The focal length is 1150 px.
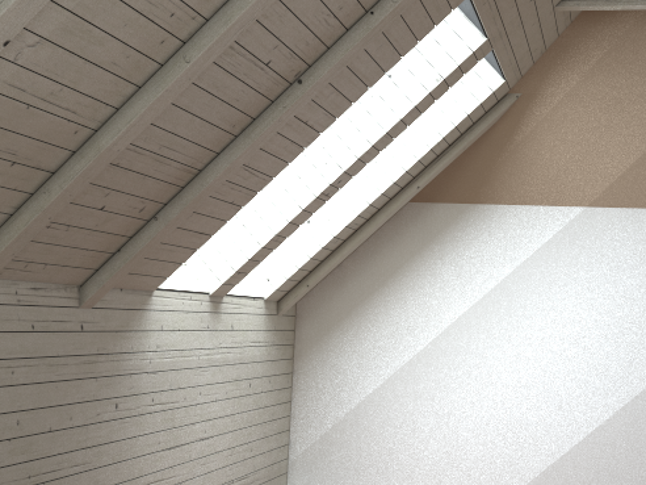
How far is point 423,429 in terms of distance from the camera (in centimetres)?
479

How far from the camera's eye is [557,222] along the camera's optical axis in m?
4.72

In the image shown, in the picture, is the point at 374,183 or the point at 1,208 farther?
the point at 374,183

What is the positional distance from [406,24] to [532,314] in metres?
1.96

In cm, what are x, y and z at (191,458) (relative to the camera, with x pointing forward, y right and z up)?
(375, -43, -71)

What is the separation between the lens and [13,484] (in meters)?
2.62

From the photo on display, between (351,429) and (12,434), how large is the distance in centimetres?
243

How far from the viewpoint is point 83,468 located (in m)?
2.97

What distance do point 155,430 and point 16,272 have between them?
40.2 inches

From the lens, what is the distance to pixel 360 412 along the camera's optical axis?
4.86 meters

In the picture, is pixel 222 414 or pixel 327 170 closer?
pixel 327 170

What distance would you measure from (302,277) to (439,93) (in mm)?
1116

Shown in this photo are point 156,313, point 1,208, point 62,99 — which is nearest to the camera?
point 62,99

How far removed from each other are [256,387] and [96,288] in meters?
1.61

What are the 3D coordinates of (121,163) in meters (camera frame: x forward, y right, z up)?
(2.50, -0.44, 0.17)

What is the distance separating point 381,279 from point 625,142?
44.2 inches

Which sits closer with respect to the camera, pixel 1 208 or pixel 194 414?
pixel 1 208

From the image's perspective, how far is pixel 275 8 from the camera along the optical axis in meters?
2.42

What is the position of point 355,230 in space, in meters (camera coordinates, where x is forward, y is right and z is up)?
(4.61, 0.13, 0.04)

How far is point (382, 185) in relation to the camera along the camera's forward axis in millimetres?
4407

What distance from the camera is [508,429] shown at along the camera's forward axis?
471 cm

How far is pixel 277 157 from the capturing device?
10.5ft

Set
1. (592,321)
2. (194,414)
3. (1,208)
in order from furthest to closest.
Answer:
(592,321)
(194,414)
(1,208)
